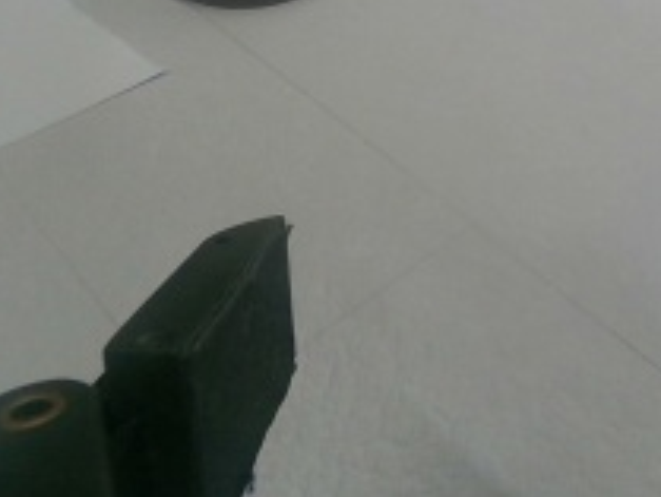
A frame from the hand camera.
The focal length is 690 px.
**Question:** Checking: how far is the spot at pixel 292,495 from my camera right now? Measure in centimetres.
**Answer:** 15.0 cm

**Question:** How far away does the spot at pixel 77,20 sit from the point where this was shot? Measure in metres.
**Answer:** 0.271 m

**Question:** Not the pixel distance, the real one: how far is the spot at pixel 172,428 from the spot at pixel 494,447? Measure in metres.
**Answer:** 0.101 m

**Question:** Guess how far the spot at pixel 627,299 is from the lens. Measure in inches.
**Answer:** 6.9 in

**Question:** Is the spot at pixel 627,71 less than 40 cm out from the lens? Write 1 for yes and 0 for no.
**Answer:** 1

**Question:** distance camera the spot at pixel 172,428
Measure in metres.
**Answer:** 0.071 m

